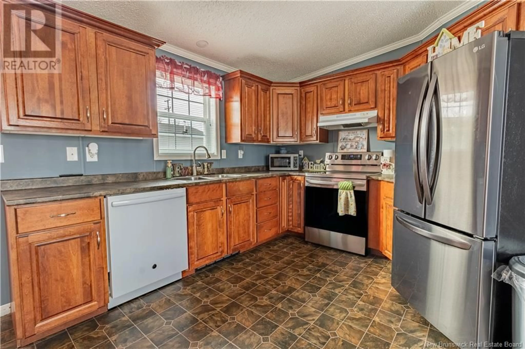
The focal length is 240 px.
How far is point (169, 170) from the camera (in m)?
2.688
